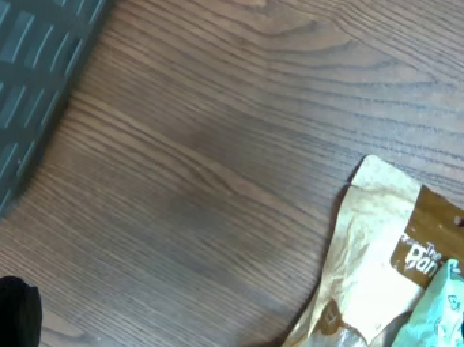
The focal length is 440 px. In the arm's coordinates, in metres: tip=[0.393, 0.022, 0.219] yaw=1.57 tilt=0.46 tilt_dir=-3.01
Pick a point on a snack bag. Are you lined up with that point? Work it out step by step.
Snack bag: pixel (403, 230)
Going straight down, the gripper lands at: (263, 195)
Gap right in the picture ≈ 0.097 m
Gap up in the picture ≈ -0.023 m
Picture right, in the arm's axes = (cos(yaw), sin(yaw)) = (cos(1.57), sin(1.57)) = (0.001, 1.000)
Picture up, in the arm's axes = (-sin(yaw), cos(yaw)) = (-1.000, 0.001)
Move = gap right × picture right + gap up × picture up = 0.097 × (0.001, 1.000) + (-0.023) × (-1.000, 0.001) = (0.023, 0.097) m
Goal = tip + move = (0.393, 0.022) + (0.023, 0.097) = (0.416, 0.119) m
Length of the move = √(0.023² + 0.097²) = 0.100 m
Lined up (within 0.02 m)? 0.100 ≥ 0.02, so no
